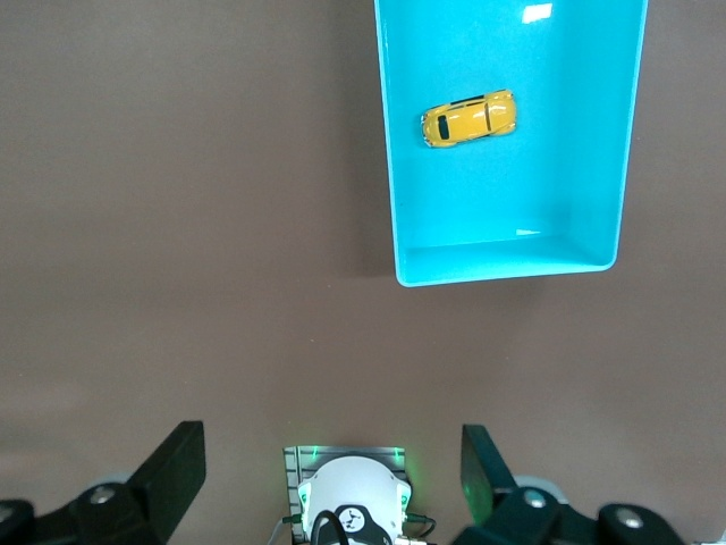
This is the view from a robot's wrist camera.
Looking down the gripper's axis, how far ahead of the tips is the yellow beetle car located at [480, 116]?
Roughly 345 mm ahead of the tips.
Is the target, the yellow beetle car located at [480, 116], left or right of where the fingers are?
That's right.
